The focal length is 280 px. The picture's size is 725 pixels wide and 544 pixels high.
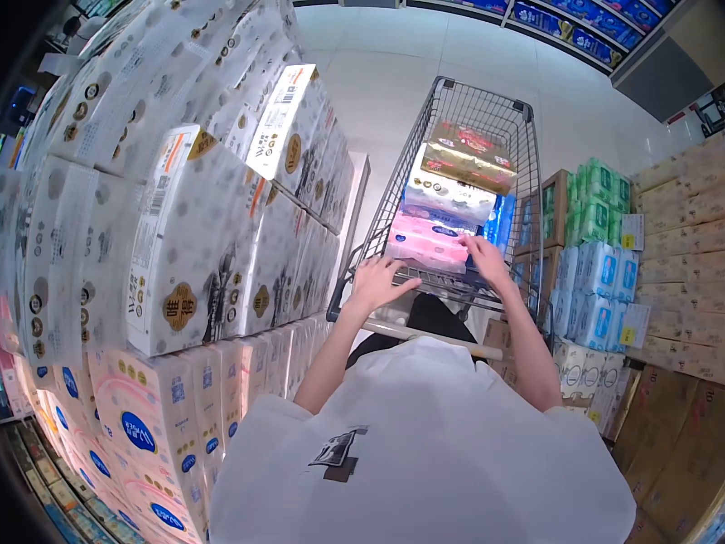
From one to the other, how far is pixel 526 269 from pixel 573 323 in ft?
1.710

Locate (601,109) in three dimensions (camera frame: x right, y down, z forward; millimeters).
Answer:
(1910, -1382, 1342)

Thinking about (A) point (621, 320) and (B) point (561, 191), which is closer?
(A) point (621, 320)

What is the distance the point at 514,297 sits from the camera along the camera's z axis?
0.474 meters

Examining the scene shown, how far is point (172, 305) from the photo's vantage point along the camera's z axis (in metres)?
0.346

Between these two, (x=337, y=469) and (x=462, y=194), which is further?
(x=462, y=194)

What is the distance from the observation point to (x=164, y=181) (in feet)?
1.021

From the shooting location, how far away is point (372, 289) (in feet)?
1.768

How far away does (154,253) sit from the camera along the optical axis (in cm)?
30.5

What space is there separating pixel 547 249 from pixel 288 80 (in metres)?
1.143

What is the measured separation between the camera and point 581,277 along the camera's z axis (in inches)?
29.34

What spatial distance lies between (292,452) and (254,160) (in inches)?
23.18

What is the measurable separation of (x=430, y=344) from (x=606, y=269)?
0.692m

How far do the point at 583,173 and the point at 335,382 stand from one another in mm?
1152

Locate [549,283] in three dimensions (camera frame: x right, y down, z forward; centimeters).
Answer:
(76.0, 4.2, 95.4)

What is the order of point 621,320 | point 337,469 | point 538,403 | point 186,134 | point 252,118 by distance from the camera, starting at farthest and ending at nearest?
1. point 621,320
2. point 252,118
3. point 538,403
4. point 186,134
5. point 337,469

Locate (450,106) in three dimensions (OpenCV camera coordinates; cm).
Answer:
(31.8, -63.2, 88.4)

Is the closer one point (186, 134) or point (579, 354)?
point (186, 134)

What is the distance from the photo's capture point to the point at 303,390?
0.428 metres

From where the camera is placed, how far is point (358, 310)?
0.514m

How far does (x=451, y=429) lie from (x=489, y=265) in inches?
14.14

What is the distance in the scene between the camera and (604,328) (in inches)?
24.76

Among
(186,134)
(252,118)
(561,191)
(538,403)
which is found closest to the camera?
(186,134)
